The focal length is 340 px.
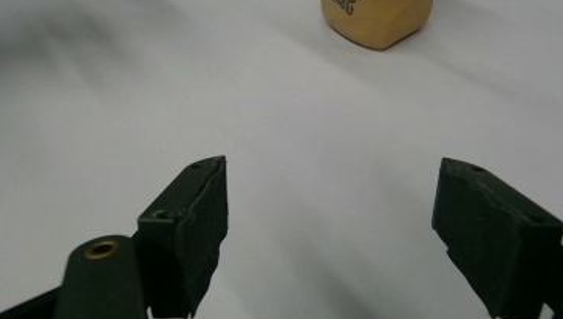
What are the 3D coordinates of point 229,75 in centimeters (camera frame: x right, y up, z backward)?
(-3.8, 6.2, -24.9)

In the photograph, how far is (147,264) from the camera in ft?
0.234

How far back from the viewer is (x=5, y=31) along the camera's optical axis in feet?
1.138

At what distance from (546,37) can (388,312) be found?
217 mm

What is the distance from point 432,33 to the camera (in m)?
0.241

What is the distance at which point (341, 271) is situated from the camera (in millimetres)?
152

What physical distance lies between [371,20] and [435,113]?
0.078 meters

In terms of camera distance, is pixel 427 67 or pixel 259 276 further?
pixel 427 67

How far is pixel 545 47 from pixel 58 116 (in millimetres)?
345

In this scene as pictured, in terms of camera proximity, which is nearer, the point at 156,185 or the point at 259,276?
the point at 259,276

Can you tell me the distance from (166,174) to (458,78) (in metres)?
0.193

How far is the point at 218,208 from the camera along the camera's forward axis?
0.093 meters

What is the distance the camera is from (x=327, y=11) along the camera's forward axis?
252mm

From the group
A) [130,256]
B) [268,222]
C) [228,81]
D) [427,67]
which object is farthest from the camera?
[228,81]

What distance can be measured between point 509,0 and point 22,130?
0.378 meters

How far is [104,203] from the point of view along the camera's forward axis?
19.8 cm

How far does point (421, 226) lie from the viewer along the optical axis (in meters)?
0.158

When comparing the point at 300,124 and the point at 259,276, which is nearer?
the point at 259,276

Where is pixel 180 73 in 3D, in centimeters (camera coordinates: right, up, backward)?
(-7.7, 6.6, -25.9)

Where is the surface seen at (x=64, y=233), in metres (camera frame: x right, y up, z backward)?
(-0.120, -0.040, -0.190)

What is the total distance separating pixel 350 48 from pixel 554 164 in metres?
0.147

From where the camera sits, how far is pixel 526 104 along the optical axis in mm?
189

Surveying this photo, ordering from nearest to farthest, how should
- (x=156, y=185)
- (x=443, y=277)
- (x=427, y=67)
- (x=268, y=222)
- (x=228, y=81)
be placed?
(x=443, y=277) → (x=268, y=222) → (x=156, y=185) → (x=427, y=67) → (x=228, y=81)
